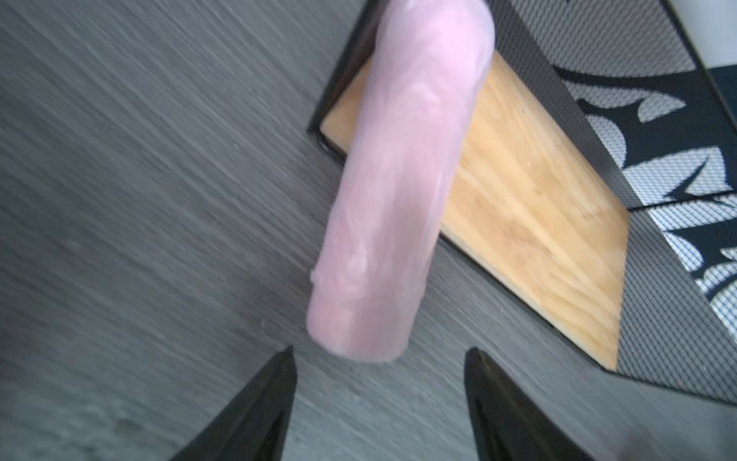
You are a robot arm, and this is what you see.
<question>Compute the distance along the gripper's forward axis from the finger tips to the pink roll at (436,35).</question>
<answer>Around 2.1 inches</answer>
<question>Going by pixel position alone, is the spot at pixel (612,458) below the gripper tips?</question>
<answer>Yes</answer>
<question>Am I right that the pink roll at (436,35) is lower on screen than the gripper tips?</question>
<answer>No</answer>
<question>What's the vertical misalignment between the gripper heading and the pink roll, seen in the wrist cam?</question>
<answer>4.0 inches up</answer>
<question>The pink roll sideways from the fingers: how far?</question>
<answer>0.9 inches to the right</answer>
